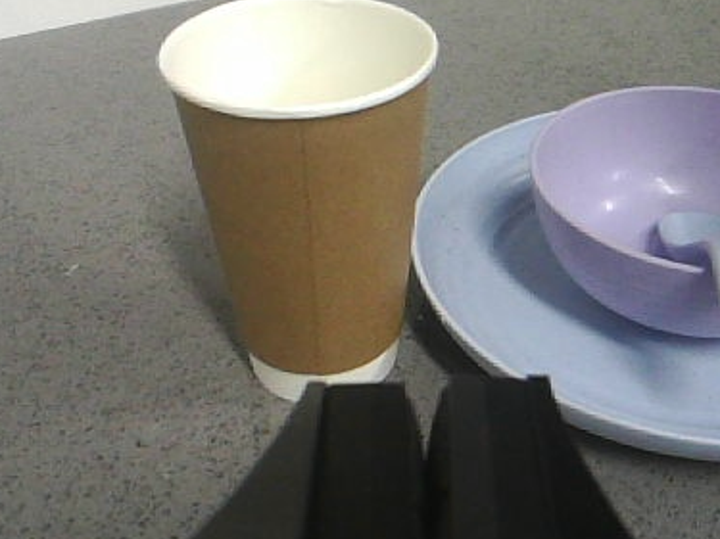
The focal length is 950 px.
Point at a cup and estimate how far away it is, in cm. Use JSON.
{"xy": [300, 87], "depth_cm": 34.8}
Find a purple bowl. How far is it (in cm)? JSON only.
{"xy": [624, 158], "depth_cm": 43.0}
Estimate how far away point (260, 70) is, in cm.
34.0
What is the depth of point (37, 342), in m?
0.386
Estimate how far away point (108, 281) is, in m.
0.419
